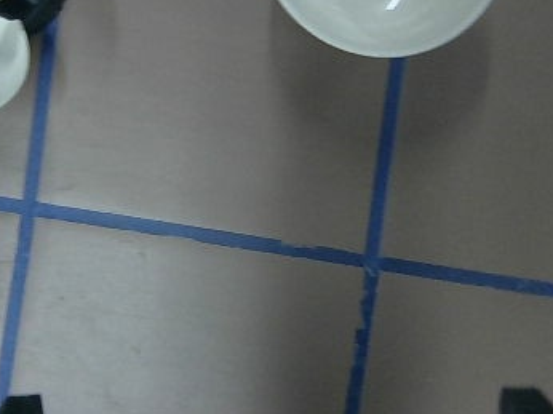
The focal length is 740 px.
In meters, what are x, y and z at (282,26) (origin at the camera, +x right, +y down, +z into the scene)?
(0.004, -0.125, 0.509)

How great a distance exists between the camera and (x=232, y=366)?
1.724 ft

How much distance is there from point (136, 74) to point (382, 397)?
282 mm

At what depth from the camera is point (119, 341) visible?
1.693 ft

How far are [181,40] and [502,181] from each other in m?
0.244

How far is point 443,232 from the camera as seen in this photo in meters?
0.532

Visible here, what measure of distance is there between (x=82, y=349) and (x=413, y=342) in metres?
0.230

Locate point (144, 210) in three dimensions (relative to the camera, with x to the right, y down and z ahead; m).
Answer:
(-0.091, 0.002, 0.510)

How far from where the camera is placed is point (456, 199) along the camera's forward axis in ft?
1.741

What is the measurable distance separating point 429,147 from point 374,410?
18.6cm

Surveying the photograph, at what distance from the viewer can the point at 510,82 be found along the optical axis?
0.528m

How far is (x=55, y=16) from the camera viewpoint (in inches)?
19.29

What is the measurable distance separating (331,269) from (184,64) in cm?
17.5

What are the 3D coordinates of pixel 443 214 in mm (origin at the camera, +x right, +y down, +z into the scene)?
(115, 5, 531)

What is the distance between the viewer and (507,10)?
523 millimetres

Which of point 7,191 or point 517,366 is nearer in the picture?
point 7,191

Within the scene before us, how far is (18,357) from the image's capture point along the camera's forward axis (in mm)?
510

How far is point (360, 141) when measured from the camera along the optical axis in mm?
521

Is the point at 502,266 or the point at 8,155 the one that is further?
the point at 502,266

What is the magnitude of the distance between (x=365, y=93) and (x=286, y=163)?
73 millimetres

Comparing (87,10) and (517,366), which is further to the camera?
(517,366)
